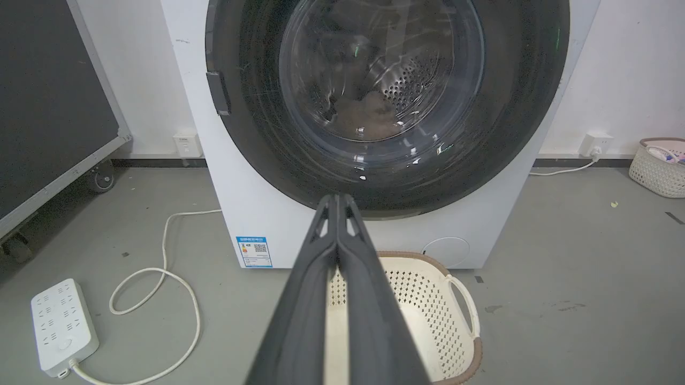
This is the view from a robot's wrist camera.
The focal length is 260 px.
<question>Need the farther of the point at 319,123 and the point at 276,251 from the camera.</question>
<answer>The point at 276,251.</answer>
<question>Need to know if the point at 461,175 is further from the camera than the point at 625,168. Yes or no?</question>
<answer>No.</answer>
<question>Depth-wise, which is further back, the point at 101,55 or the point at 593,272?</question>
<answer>The point at 101,55.</answer>
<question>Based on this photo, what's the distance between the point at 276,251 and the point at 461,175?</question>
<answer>433 millimetres.</answer>
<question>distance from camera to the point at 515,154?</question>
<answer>404 millimetres.</answer>
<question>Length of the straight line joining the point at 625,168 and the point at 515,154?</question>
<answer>1195 millimetres.</answer>
